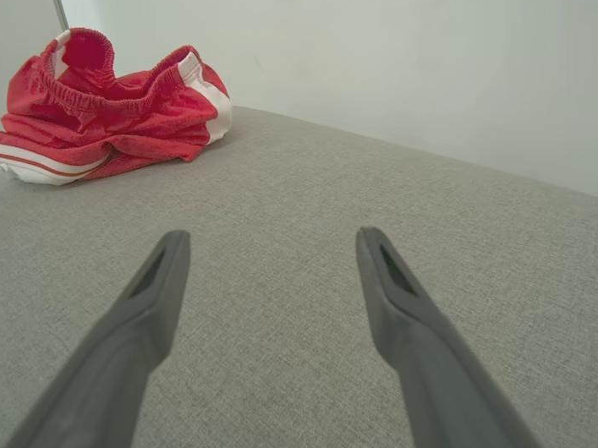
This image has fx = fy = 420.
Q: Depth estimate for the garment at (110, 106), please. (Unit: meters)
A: 0.349 m.
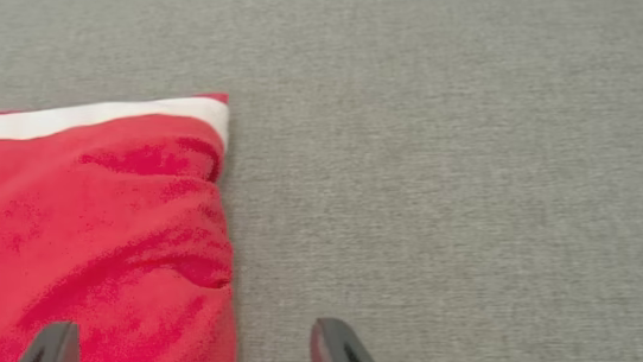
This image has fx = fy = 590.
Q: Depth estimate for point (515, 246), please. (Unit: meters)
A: 0.222 m.
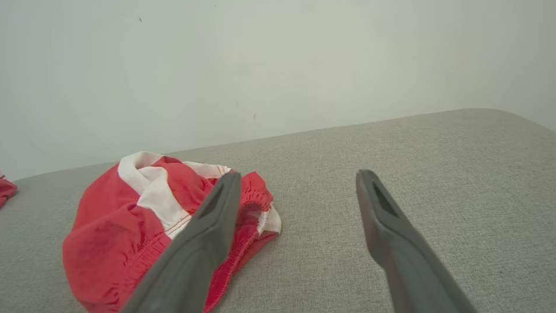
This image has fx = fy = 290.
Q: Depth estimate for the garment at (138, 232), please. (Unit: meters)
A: 0.215 m.
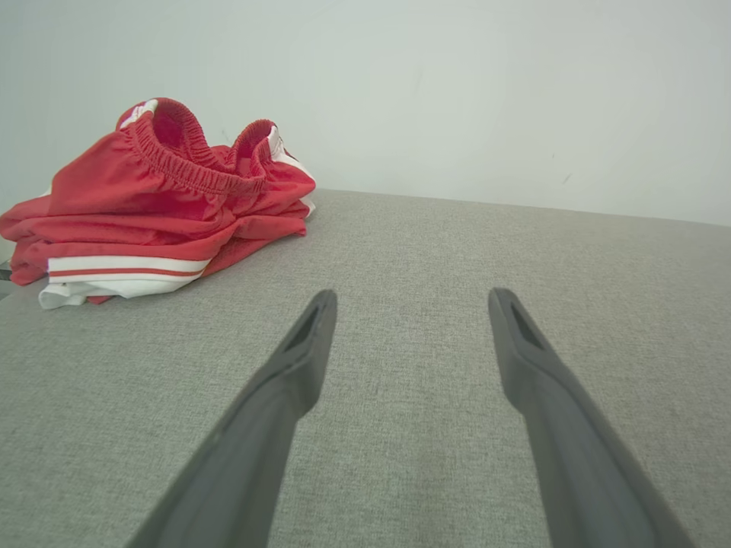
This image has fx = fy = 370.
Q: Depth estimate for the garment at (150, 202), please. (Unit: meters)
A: 0.275 m.
